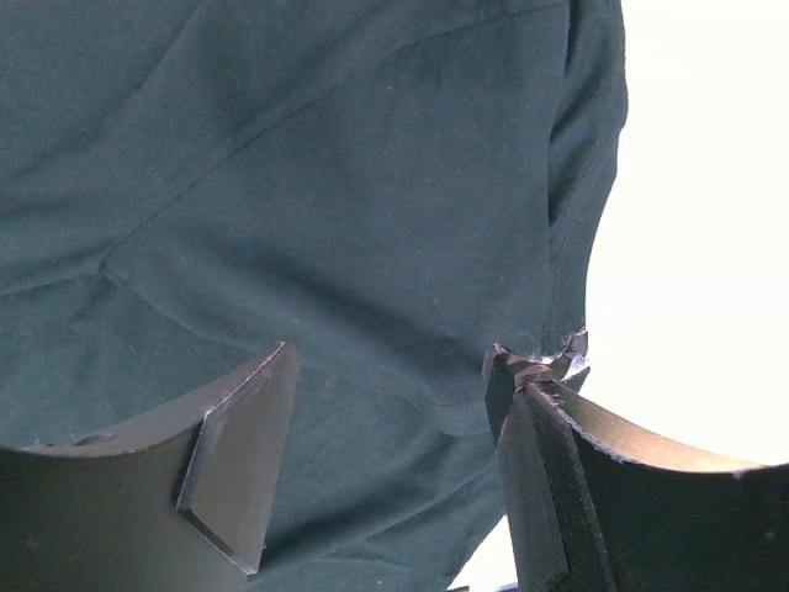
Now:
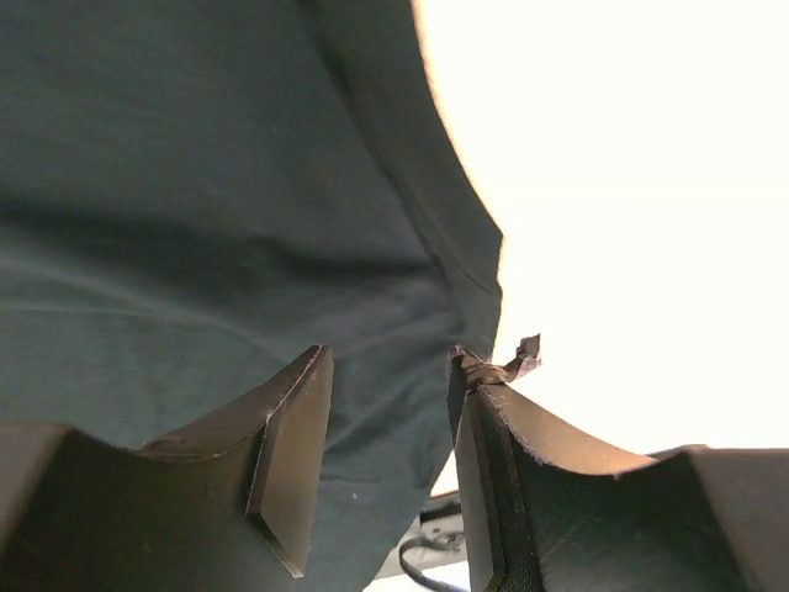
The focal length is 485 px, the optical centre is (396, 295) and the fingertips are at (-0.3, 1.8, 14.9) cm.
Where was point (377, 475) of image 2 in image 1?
[414, 558]
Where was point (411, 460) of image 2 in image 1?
[450, 545]
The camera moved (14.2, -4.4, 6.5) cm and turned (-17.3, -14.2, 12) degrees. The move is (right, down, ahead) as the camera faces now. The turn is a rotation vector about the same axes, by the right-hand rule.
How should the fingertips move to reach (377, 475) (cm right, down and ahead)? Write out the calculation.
Match in image 1: (414, 558)
Lens distortion: small
Without the rotation = (414, 558) rotated by (17.3, 14.2, -12) degrees = (567, 379)
Shift in x = 567 − 377 = 190 px
Pixels from centre = 567 − 396 = 171 px
Depth = (focal length × move right − pixels from centre × move ahead) / shift = (485 × 14.2 − 171 × 6.5) / 190 = (6887 − 1111.5) / 190 = 5775.5 / 190 = 30.4 cm
Right of the camera = (x − centre x) × depth / focal length = (377 − 396) × 30.4 / 485 = -1.2 cm
Down from the camera = (y − centre y) × depth / focal length = (475 − 295) × 30.4 / 485 = 11.3 cm
Offset = (right, down, depth) − fingertips = (-1.2, 11.3, 30.4) − (-0.3, 1.8, 14.9) = (-0.9, 9.5, 15.5) cm
Between the fingers? no
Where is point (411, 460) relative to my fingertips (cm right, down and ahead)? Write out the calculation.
Match in image 1: (450, 545)
Lens distortion: small
Without the rotation = (450, 545) rotated by (17.3, 14.2, -12) degrees = (602, 363)
Shift in x = 602 − 411 = 191 px
Pixels from centre = 602 − 396 = 206 px
Depth = (focal length × move right − pixels from centre × move ahead) / shift = (485 × 14.2 − 206 × 6.5) / 191 = (6887 − 1339) / 191 = 5548 / 191 = 29.0 cm
Right of the camera = (x − centre x) × depth / focal length = (411 − 396) × 29.0 / 485 = 0.9 cm
Down from the camera = (y − centre y) × depth / focal length = (460 − 295) × 29.0 / 485 = 9.9 cm
Offset = (right, down, depth) − fingertips = (0.9, 9.9, 29.0) − (-0.3, 1.8, 14.9) = (1.2, 8.1, 14.1) cm
Between the fingers? no
